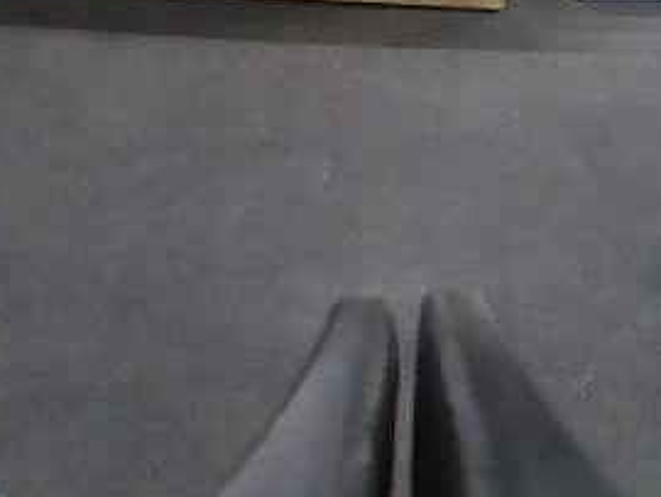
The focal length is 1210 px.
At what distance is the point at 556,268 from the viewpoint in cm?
57.5

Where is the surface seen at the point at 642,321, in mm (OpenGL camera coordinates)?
(136, -32, -529)

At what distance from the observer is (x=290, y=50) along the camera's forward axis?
34.68 inches

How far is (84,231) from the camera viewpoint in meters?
0.597

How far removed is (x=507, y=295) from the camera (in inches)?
21.56

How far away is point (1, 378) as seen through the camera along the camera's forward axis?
481mm

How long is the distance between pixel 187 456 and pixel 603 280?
22.1 cm

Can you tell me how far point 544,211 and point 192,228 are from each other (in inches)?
7.16

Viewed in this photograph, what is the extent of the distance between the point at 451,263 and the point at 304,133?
0.185m

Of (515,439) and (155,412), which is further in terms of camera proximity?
(155,412)

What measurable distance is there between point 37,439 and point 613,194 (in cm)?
34.2

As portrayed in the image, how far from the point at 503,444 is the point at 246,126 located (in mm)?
651

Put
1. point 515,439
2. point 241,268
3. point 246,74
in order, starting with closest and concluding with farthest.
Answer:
point 515,439, point 241,268, point 246,74

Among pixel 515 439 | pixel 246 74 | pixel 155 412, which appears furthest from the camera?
pixel 246 74

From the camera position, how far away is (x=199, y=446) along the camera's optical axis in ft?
1.456

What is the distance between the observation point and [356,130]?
0.730m

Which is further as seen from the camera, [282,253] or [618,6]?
[618,6]

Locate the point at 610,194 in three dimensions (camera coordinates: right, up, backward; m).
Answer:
(0.152, 0.029, -0.654)

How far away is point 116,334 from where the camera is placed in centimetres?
51.1

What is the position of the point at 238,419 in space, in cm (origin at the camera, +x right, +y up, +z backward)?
(-3.3, -6.1, -45.8)

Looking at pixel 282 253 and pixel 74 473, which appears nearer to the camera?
pixel 74 473

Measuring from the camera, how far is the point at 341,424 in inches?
3.64

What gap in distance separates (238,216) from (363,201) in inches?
2.64
